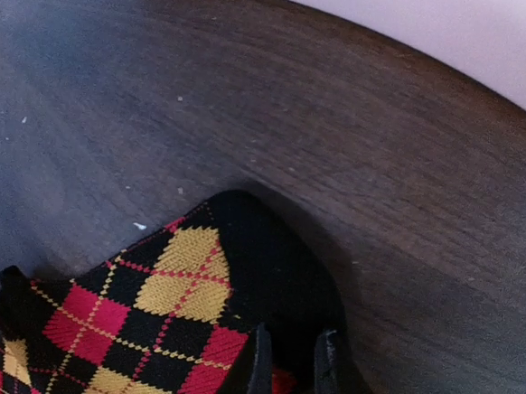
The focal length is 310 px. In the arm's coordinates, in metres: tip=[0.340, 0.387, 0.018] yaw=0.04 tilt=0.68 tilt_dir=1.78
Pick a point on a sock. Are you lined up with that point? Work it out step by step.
Sock: at (175, 295)
Spot straight below the gripper: (294, 339)
Error right in the picture ≈ -0.045 m
Error up in the picture ≈ 0.013 m
Picture right, in the arm's axes = (cos(yaw), sin(yaw)) = (cos(0.04), sin(0.04)) = (0.999, 0.040)
Picture up, in the arm's axes = (-sin(yaw), cos(yaw)) = (-0.040, 0.999)
Move = error right · picture right + error up · picture up = -0.045 · (0.999, 0.040) + 0.013 · (-0.040, 0.999) = (-0.045, 0.011) m
Target = tip + move = (0.340, 0.387) + (-0.045, 0.011) = (0.295, 0.398) m
Length of the move = √((-0.045)² + 0.011²) = 0.046 m
Lined up (within 0.02 m)? 0.046 ≥ 0.02, so no
